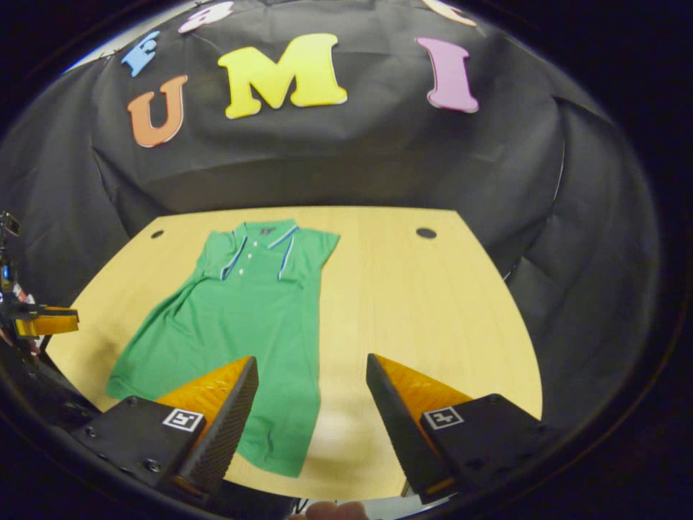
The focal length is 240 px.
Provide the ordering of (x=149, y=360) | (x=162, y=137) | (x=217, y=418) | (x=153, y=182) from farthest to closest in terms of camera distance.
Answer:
1. (x=153, y=182)
2. (x=162, y=137)
3. (x=149, y=360)
4. (x=217, y=418)

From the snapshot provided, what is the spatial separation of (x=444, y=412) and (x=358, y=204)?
2.262 ft

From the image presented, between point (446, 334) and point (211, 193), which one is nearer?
point (446, 334)

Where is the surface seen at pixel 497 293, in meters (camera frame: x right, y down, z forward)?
(0.297, 0.069, 0.376)

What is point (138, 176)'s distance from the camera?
1.893ft

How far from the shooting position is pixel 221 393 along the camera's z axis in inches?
3.29

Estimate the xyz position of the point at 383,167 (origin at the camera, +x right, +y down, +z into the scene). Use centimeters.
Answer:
(11.5, -30.1, 61.6)

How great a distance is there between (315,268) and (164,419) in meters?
0.403

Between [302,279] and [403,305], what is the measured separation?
187mm

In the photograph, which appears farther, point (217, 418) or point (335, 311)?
point (335, 311)

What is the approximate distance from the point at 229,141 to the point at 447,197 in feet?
2.280

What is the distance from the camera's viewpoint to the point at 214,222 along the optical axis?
0.650 m

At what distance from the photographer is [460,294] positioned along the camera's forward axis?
382mm

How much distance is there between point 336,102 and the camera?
1.603 ft

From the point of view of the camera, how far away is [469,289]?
15.40 inches

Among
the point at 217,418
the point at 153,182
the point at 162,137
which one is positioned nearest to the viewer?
the point at 217,418

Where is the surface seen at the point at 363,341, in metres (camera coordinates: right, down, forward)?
(0.027, 0.129, 0.310)

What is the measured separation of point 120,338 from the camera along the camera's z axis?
26.0 cm

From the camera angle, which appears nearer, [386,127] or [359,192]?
[386,127]

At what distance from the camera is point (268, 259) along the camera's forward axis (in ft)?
1.566

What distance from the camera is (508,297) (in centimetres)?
36.5

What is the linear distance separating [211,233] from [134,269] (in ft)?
0.882

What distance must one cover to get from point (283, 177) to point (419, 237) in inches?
17.13
